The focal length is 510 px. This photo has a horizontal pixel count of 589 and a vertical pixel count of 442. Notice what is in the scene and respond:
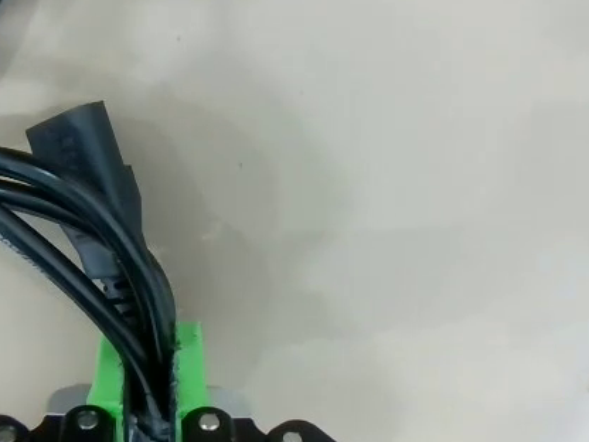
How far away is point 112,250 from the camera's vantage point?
0.12 meters

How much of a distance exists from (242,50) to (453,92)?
69mm

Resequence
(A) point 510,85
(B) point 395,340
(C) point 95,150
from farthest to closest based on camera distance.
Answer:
(B) point 395,340
(A) point 510,85
(C) point 95,150

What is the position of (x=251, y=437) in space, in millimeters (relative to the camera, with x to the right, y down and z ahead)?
(-8, 44, 99)

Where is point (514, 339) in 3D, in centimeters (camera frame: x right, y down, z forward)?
(9.4, 4.9, 20.3)

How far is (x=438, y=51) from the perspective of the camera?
0.15 meters

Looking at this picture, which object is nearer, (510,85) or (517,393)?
(510,85)

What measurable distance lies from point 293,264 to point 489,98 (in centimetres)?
8.6

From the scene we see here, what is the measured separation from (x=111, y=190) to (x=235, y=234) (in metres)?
0.04

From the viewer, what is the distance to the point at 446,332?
19.1cm

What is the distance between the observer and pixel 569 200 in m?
0.19

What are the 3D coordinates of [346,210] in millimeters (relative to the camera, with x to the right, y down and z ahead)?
(16, -3, 163)

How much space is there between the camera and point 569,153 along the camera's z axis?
0.18 m

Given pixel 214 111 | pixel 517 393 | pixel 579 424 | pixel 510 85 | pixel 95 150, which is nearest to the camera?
pixel 95 150

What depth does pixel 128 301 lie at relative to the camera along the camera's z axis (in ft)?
0.43

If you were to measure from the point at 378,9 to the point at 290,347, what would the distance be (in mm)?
114

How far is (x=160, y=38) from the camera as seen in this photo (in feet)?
0.43

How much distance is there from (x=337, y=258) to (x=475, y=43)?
0.276ft

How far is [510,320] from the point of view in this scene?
198 millimetres

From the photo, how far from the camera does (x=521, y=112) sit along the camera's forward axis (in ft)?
0.55

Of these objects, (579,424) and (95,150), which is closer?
(95,150)

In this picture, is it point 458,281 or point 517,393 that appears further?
point 517,393

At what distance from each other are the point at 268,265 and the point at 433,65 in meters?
0.08
